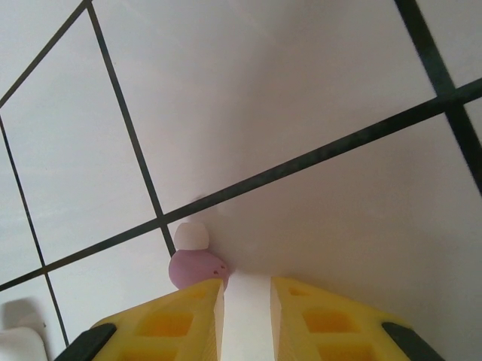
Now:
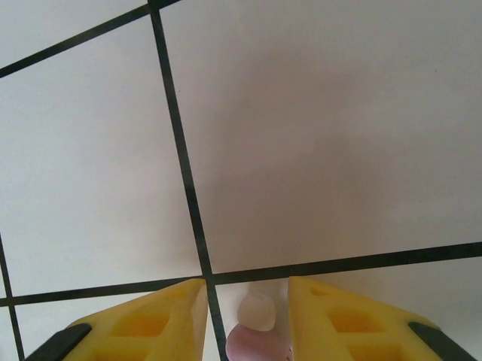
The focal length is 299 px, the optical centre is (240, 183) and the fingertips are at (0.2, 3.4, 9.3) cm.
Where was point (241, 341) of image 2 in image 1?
[180, 264]
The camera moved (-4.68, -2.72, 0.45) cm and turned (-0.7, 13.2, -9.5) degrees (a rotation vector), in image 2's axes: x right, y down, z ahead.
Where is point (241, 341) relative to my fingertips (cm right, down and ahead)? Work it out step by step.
In image 1: (180, 264)
Lens distortion: small
Without the rotation = (180, 264) rotated by (0.7, -13.2, 9.5) degrees = (90, 249)
Parallax in x = 90 − 241 = -151 px
Pixels from centre = 90 − 240 = -150 px
Depth = (focal length × move right − pixels from centre × move ahead) / parallax = (299 × (-4.68) − (-150) × 0.45) / (-151) = (-1399.32 − (-67.5)) / (-151) = -1331.82 / (-151) = 8.8 cm
Right of the camera = (x − centre x) × depth / focal length = (241 − 240) × 8.8 / 299 = 0.0 cm
Down from the camera = (y − centre y) × depth / focal length = (341 − 183) × 8.8 / 299 = 4.7 cm
Offset = (right, down, depth) − fingertips = (0.0, 4.7, 8.8) − (0.2, 3.4, 9.3) = (-0.2, 1.3, -0.5) cm
Between the fingers? yes
